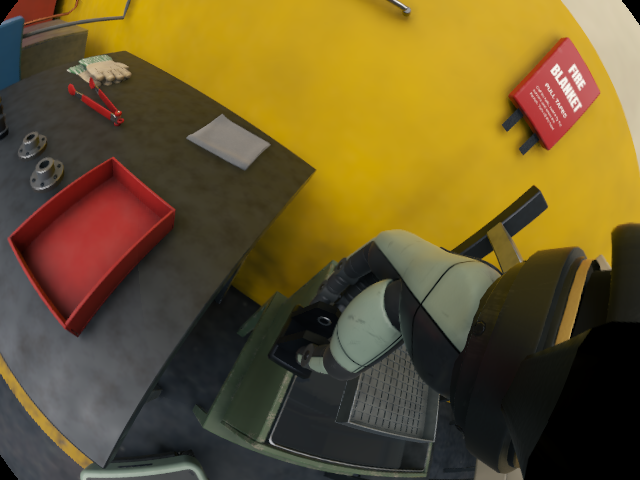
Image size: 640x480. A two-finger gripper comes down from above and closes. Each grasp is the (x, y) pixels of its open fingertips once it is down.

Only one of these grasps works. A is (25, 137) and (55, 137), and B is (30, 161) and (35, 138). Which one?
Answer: B

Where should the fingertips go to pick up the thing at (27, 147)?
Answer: [[14, 159], [51, 139]]

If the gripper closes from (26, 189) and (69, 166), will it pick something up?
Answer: Yes

